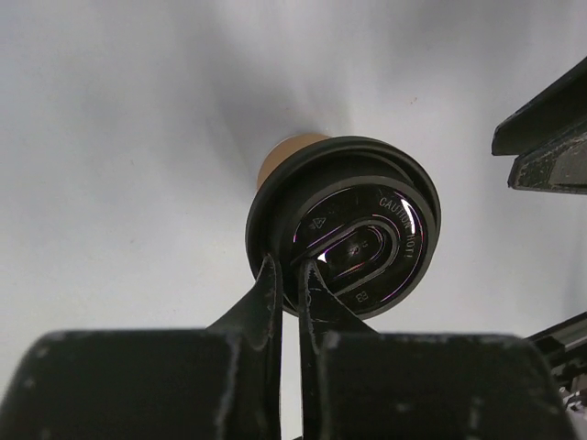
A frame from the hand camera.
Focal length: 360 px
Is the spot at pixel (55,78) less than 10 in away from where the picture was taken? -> yes
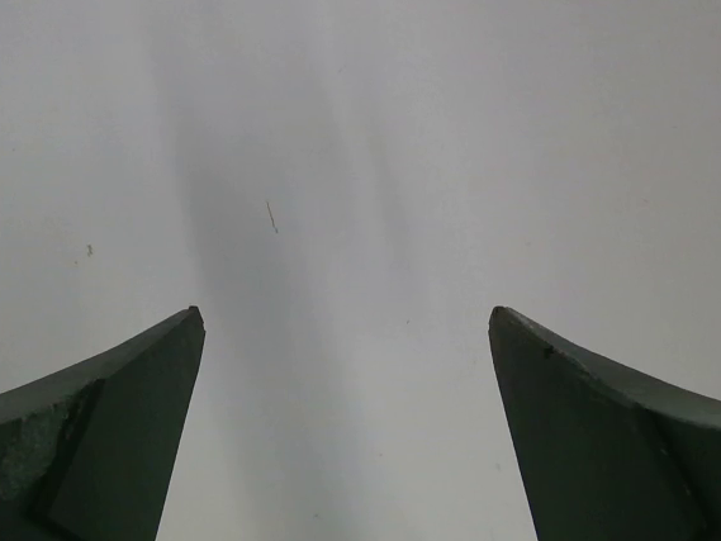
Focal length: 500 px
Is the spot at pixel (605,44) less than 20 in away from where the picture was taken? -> yes
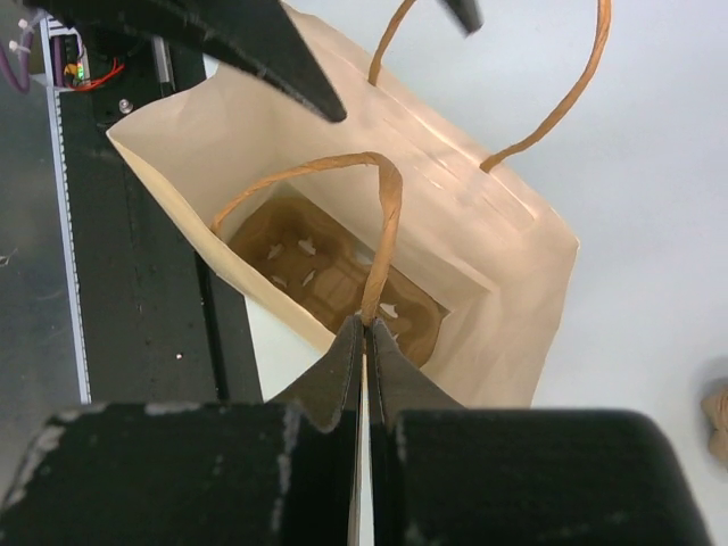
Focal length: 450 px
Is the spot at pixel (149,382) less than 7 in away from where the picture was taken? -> no
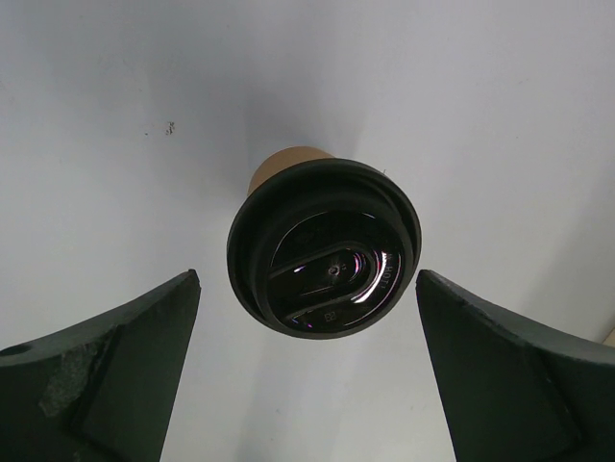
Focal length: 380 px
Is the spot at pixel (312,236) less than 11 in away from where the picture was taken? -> yes
